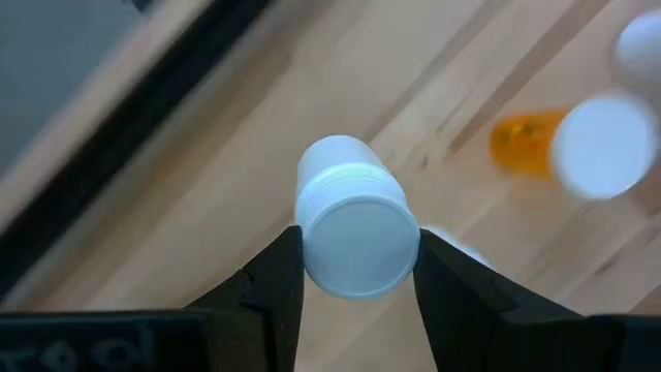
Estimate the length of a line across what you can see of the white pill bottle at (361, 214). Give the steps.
Real size ≈ 3.0 cm
Edges: (301, 226), (407, 206)
Size in pixels = sqrt((407 - 301)^2 + (226 - 206)^2) = 108 px
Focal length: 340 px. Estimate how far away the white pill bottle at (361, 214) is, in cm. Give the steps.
Depth = focal length * real size / size in pixels = 340 * 3.0 / 108 = 9.4 cm
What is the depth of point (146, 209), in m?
0.201
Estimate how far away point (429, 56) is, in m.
0.200
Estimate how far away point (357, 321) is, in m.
0.224
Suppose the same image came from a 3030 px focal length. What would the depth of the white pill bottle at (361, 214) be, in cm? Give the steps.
Depth = focal length * real size / size in pixels = 3030 * 3.0 / 108 = 84.2 cm
